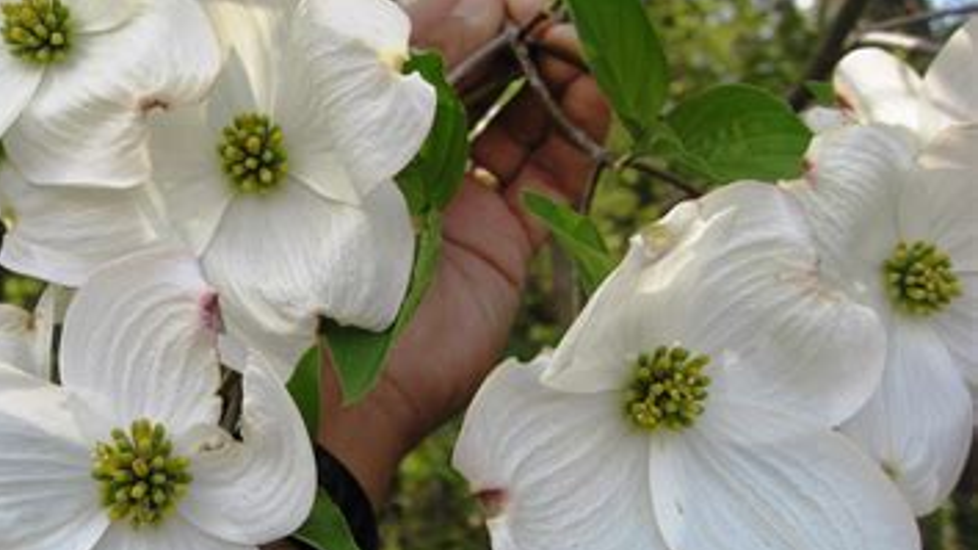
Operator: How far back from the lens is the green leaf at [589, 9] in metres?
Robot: Roughly 0.49 m from the viewpoint.
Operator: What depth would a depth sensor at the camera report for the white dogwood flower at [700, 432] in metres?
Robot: The camera is 0.50 m from the white dogwood flower at [700, 432].
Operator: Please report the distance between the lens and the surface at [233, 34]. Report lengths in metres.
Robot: Looks like 0.49 m.
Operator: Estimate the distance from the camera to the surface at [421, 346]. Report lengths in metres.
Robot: Close to 0.66 m.
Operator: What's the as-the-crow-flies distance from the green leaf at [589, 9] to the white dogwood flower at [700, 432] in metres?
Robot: Roughly 0.11 m.
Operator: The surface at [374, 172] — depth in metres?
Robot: It's 0.47 m away.
